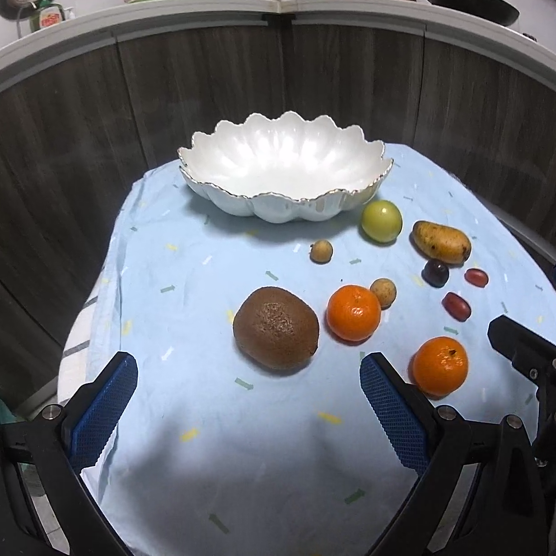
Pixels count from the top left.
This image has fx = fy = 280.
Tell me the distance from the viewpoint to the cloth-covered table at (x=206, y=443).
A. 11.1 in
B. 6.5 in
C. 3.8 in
B.
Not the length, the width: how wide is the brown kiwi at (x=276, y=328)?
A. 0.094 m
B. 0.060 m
B.
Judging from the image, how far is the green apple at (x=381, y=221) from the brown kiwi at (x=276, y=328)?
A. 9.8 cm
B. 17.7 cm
B.
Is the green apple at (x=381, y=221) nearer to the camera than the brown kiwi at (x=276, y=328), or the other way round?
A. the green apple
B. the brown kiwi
B.
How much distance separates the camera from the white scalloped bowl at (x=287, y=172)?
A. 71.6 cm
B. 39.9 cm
B.
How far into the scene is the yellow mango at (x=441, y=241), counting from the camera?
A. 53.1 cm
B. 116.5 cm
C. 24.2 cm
C.
